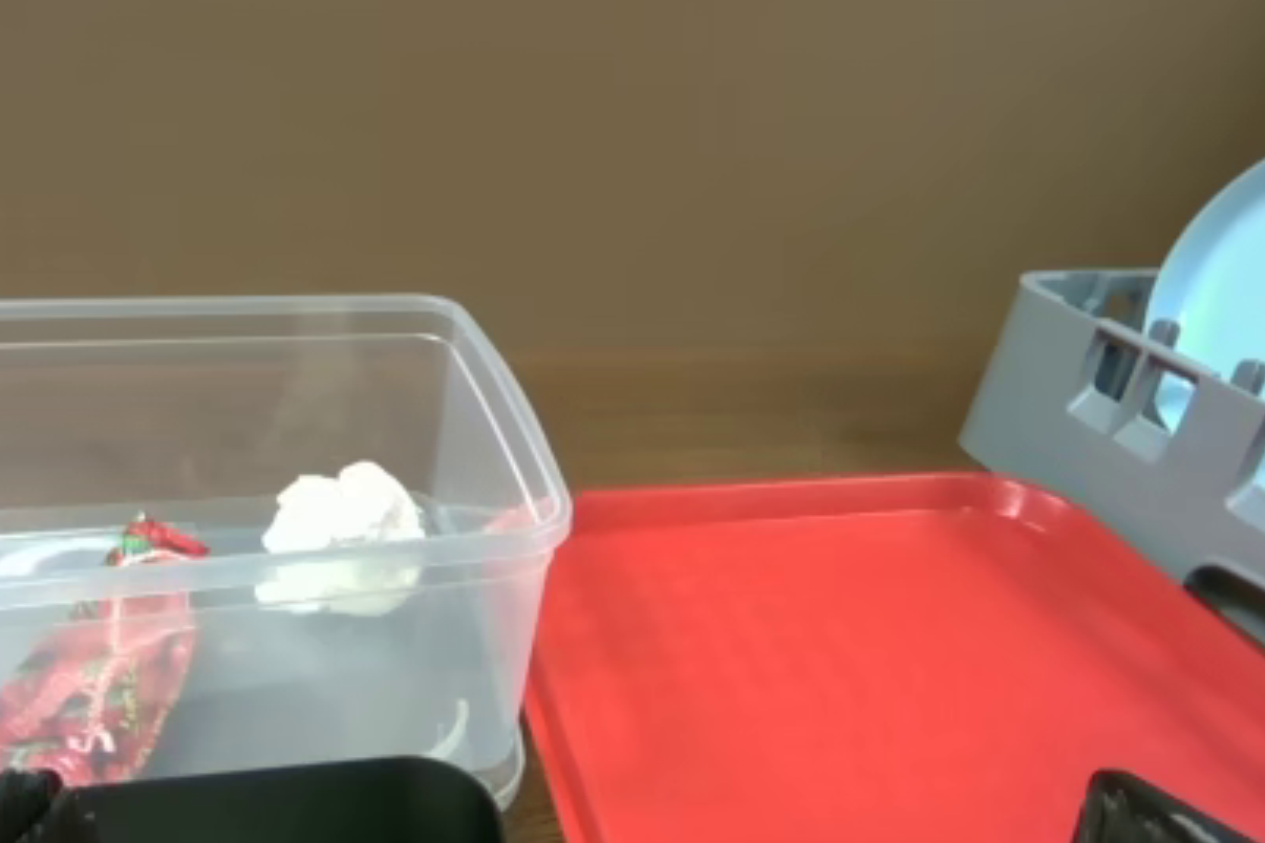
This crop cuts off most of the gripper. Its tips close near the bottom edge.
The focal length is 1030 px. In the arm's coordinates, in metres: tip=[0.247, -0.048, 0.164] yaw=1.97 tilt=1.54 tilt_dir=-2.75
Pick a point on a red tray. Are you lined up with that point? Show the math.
Red tray: pixel (857, 658)
Spot straight below the gripper: below the image
Gap right in the image ≈ 0.125 m
Gap up in the image ≈ 0.249 m
Image right, in the arm's axes = (cos(yaw), sin(yaw)) = (cos(1.97), sin(1.97)) = (-0.389, 0.921)
Image up, in the arm's axes = (-sin(yaw), cos(yaw)) = (-0.921, -0.389)
Move = gap right · image right + gap up · image up = 0.125 · (-0.389, 0.921) + 0.249 · (-0.921, -0.389) = (-0.278, 0.018) m
New position = tip + move = (0.247, -0.048) + (-0.278, 0.018) = (-0.031, -0.030) m
Distance to move = √((-0.278)² + 0.018²) = 0.279 m
Lined up (within 0.02 m)? 0.279 ≥ 0.02, so no
